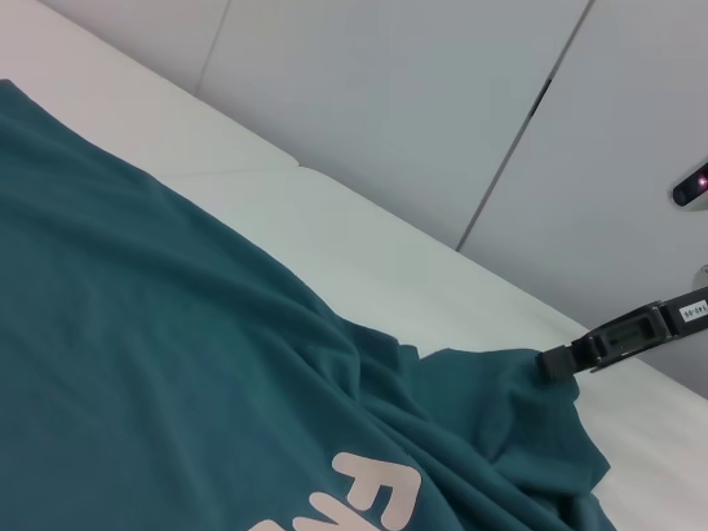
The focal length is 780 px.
Question: How much distance separates the camera from point [613, 259]? [inches]
Answer: 32.6

Question: Compute the depth of the shirt @ [149, 381] in camera coordinates. [inches]
Answer: 15.4

Question: Give the 3D distance separating the shirt @ [149, 381] and point [177, 456]. [inches]
Answer: 2.2

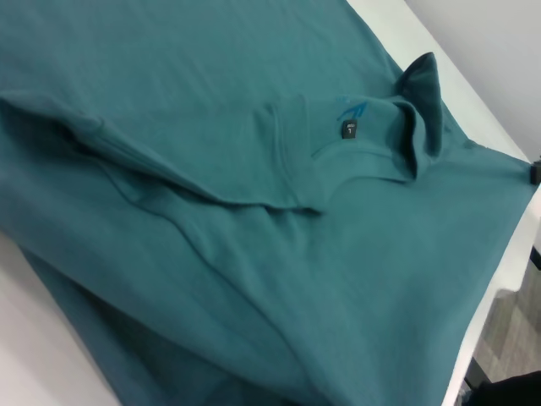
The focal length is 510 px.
Question: How much distance separates the camera from point [170, 374]? [inches]
Answer: 8.5

Question: Compute the depth of the floor @ [507, 331] in camera coordinates. [inches]
Answer: 86.9

Question: Give the 3D distance separating the floor @ [507, 331] and point [170, 374]. [inches]
Answer: 90.8

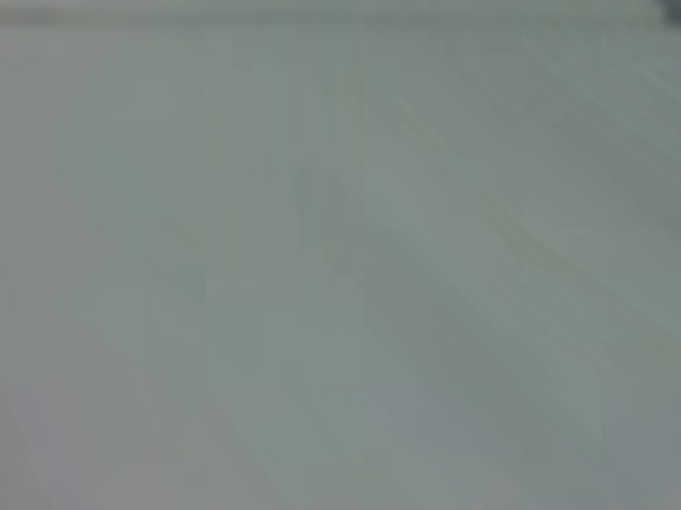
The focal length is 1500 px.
Question: How much distance separates the camera from point [182, 53]? [inches]
Answer: 19.6

Question: Compute the depth of point [139, 434] in camera coordinates. [inches]
Answer: 13.7

Question: Give the 3D distance separating point [412, 318] and point [182, 53]. [inches]
Answer: 4.9

